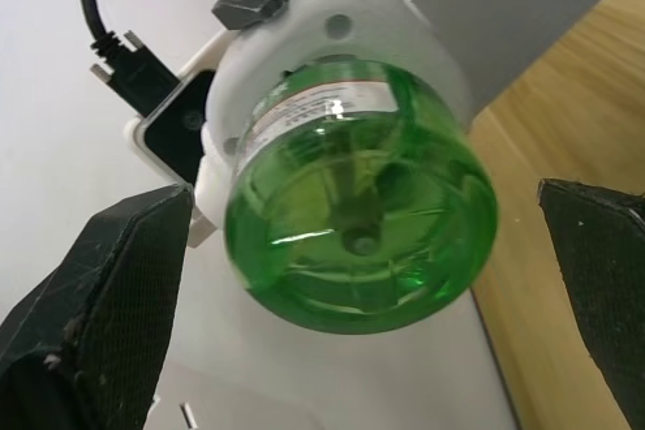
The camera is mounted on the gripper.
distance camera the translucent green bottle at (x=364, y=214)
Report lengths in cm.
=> 10.0 centimetres
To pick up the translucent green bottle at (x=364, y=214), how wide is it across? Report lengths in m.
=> 0.052 metres
